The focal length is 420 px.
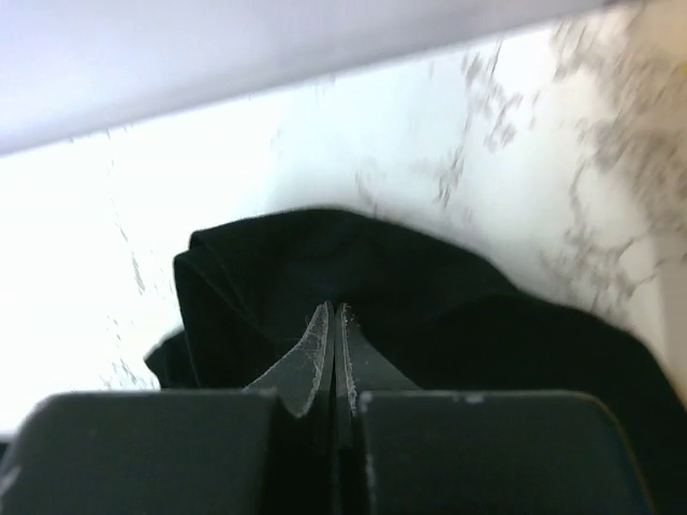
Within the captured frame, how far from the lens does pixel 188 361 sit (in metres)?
0.209

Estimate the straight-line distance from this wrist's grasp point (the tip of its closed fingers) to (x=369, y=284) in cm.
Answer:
3.7

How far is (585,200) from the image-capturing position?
0.536ft

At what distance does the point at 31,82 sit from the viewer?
212 mm

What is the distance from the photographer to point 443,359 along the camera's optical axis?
0.559ft

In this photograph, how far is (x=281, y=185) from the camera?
210mm

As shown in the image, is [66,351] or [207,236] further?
[66,351]

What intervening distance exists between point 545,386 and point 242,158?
0.175 m

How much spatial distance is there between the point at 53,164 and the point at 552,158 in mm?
291

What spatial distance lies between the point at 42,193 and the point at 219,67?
0.512 ft

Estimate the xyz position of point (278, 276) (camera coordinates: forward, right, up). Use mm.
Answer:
(196, -29, -8)

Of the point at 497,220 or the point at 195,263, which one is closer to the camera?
the point at 497,220

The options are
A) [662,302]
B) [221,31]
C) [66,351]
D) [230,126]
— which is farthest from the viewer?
[66,351]

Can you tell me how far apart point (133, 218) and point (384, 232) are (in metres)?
0.151

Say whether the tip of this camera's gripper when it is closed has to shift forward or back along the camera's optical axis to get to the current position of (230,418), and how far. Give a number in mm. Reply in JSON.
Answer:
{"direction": "back", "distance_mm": 116}

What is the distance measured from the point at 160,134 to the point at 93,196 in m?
0.060

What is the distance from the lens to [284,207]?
20.9cm

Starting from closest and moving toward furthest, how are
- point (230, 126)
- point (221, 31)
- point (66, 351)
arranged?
point (221, 31) < point (230, 126) < point (66, 351)

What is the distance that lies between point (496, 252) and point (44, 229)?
272mm

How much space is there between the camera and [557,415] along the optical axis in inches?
1.29

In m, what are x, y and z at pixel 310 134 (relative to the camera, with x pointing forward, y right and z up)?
(0.207, -0.015, 0.061)

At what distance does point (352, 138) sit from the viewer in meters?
0.199

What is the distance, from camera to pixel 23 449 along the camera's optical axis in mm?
32

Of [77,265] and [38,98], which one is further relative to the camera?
[77,265]

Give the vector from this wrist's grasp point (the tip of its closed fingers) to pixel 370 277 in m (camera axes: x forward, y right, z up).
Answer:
(0.033, 0.015, 0.013)

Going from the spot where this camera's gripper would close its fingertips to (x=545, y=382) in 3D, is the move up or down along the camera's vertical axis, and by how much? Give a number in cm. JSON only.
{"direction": "down", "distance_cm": 2.6}

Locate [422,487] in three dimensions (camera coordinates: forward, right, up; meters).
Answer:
(0.030, 0.006, -0.016)
